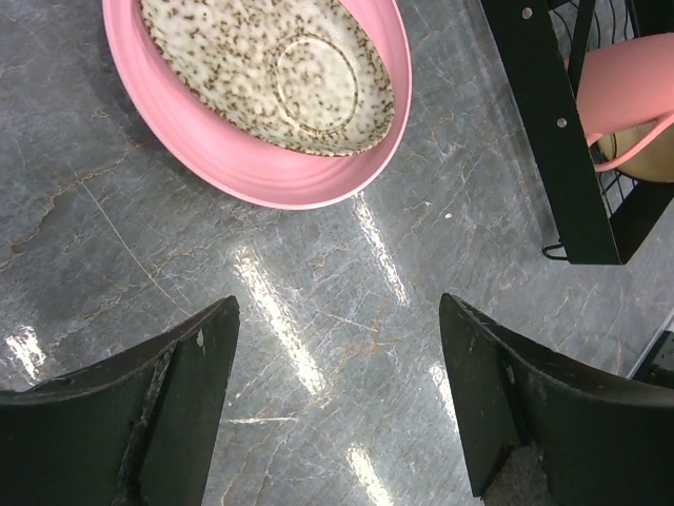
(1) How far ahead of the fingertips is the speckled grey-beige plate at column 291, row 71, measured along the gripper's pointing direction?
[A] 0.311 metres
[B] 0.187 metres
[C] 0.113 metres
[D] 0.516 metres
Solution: B
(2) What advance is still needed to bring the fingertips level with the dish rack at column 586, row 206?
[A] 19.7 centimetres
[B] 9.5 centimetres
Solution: A
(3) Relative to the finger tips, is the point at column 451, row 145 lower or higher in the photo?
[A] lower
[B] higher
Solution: B
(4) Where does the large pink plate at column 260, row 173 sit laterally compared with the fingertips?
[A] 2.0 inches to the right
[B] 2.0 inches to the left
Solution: B
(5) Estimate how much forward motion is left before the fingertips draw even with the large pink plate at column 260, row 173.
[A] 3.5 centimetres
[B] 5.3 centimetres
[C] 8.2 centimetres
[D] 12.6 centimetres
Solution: D
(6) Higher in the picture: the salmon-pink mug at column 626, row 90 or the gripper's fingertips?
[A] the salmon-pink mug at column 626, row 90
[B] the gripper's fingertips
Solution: A
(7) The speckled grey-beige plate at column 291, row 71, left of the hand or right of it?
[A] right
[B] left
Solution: B
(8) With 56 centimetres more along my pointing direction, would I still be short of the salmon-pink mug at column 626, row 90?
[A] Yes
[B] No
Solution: B
